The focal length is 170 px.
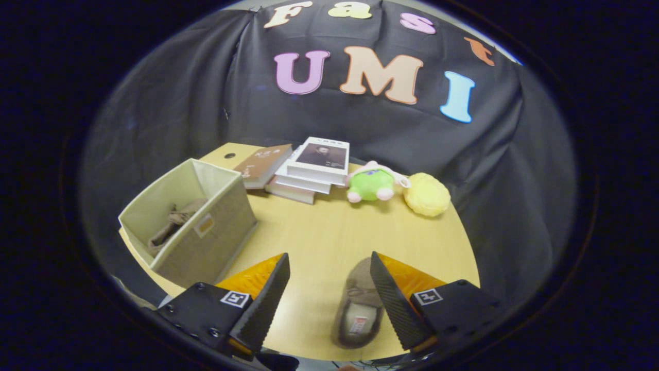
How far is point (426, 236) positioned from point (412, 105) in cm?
64.4

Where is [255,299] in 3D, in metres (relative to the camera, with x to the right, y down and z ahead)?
(-0.043, 0.068, 0.068)

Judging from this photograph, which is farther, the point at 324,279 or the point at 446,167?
the point at 446,167

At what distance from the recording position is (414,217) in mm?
485

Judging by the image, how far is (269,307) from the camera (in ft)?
0.245

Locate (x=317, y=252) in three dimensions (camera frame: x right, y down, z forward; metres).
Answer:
(-0.036, 0.158, 0.365)

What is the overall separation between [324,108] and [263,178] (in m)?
0.542

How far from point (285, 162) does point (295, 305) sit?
18.51 inches

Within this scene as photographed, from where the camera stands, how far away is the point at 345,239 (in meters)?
0.401

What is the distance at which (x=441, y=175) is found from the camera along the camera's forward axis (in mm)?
765

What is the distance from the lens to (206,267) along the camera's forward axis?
0.214m

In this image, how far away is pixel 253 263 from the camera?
0.315 meters

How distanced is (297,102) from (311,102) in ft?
0.252

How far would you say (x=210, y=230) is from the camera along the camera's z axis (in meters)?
0.224

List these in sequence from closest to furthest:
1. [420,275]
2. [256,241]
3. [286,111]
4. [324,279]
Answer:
[420,275]
[324,279]
[256,241]
[286,111]

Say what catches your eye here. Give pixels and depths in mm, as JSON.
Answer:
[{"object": "square marker tag", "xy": [235, 298], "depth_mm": 59}]

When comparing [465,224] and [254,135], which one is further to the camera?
[254,135]

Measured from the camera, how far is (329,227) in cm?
42.9
